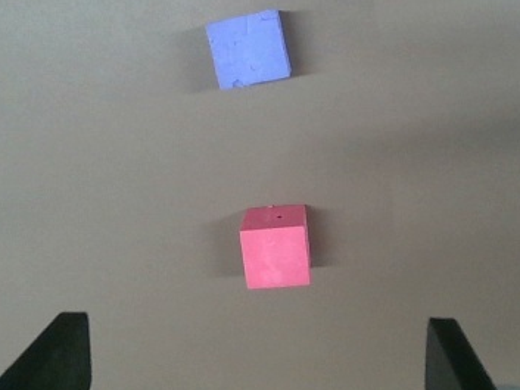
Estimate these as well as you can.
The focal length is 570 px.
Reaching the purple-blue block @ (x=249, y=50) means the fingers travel 2.9 cm to the left, 10.5 cm up and 33.6 cm forward.
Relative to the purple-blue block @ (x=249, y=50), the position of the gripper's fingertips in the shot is lower.
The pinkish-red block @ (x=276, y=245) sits 36.7 cm from the gripper's fingertips.
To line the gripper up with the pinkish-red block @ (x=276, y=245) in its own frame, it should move 0.8 cm to the left and 7.2 cm down.
